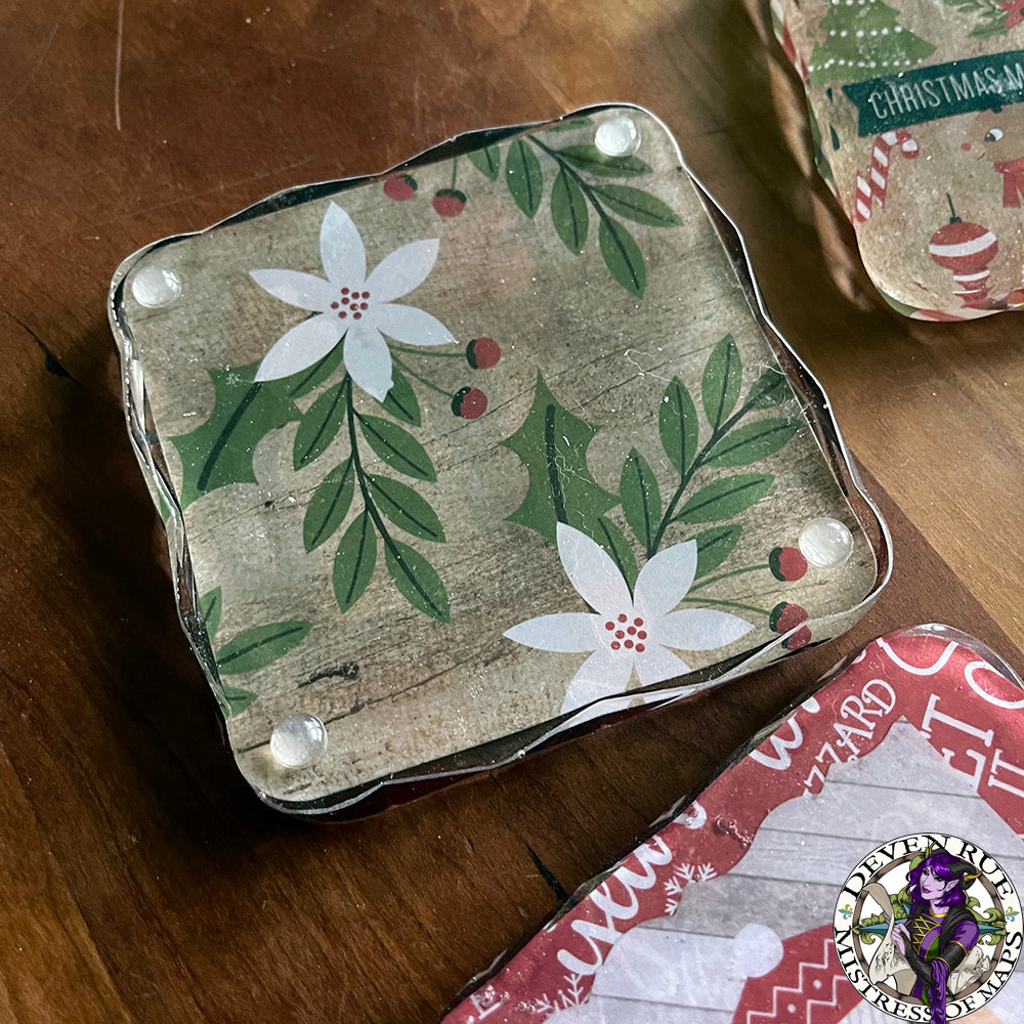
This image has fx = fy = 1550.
How far away from the viewer does the resin coaster at (479, 457) sit? ~227 mm
Does the resin coaster at (479, 457) measure wider than 50 mm across? Yes
